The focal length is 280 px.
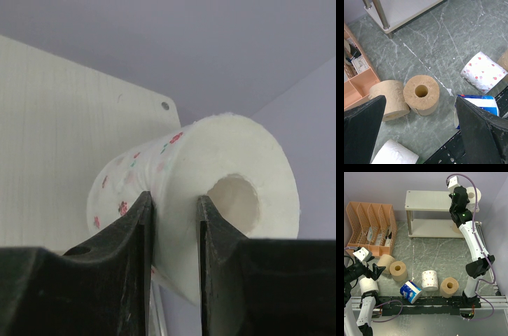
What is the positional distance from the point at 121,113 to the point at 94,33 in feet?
0.353

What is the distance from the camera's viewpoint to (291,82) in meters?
0.461

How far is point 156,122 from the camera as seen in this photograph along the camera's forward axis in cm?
33.8

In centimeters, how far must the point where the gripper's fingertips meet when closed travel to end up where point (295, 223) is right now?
8.0

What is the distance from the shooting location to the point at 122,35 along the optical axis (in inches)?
13.30

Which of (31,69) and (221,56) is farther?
(221,56)

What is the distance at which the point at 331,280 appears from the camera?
0.098 ft

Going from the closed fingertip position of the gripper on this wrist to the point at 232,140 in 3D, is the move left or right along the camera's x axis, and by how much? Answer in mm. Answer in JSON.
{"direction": "right", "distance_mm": 25}

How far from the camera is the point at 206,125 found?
13.4 cm

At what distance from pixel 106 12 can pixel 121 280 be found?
0.317 m

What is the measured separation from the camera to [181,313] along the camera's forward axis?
60.7 centimetres

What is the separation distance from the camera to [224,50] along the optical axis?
38.2 cm

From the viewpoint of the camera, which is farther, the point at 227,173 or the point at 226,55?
the point at 226,55

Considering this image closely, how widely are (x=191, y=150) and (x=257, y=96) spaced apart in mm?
400

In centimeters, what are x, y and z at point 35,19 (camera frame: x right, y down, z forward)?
(-14.2, -16.1, 30.5)

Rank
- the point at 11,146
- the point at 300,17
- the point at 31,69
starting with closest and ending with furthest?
1. the point at 11,146
2. the point at 31,69
3. the point at 300,17

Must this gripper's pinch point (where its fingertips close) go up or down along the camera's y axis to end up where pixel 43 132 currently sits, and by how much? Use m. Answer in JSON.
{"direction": "up", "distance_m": 0.046}

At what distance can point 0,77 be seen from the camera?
0.241 meters

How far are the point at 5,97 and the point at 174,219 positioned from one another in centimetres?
18.9

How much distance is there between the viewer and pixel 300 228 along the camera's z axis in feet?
1.403

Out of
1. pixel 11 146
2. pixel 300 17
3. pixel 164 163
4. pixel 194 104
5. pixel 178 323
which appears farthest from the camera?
pixel 178 323

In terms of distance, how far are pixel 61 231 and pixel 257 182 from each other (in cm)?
14.6

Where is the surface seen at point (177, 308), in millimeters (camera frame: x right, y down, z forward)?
(22, 316, 619)

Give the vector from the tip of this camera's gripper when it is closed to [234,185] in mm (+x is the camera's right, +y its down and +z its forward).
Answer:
(30, -6, 9)

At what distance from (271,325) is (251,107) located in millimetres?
520

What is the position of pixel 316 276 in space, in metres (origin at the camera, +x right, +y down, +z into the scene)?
(0.017, 0.013, 0.030)

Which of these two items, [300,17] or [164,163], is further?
[300,17]
